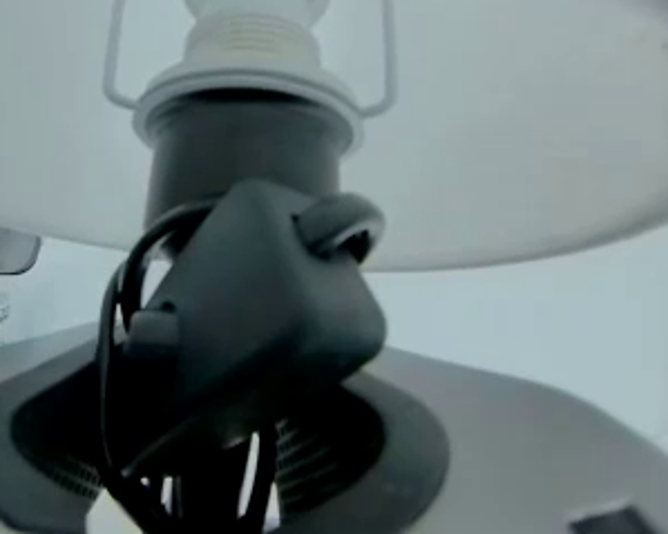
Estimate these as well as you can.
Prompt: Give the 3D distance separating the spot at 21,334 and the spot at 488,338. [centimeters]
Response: About 86.1 centimeters.

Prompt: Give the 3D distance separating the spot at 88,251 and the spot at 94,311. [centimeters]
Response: About 13.1 centimeters.

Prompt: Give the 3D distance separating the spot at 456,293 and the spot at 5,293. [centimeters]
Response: About 81.7 centimeters.

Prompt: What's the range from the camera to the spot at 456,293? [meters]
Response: About 0.503 meters.

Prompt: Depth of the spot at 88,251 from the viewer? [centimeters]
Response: About 59.2 centimeters.

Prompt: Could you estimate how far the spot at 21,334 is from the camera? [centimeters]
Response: About 55.5 centimeters.

